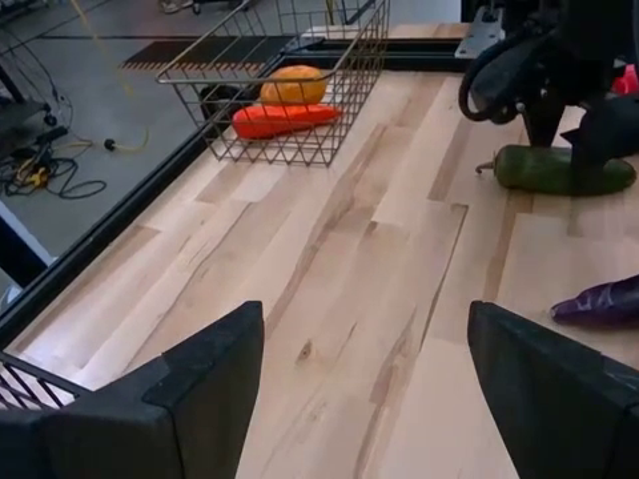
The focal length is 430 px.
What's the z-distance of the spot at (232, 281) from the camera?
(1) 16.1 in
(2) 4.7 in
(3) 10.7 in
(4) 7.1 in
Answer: (1)
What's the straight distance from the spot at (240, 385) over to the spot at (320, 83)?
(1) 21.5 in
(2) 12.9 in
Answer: (1)
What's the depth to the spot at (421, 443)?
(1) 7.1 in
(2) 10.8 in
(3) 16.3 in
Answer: (2)
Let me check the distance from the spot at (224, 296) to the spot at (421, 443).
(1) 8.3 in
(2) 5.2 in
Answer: (1)
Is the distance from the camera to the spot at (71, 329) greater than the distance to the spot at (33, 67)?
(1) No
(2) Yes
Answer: (1)
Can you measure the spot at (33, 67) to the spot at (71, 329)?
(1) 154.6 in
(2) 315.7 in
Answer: (1)
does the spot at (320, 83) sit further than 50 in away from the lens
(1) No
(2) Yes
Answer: (1)
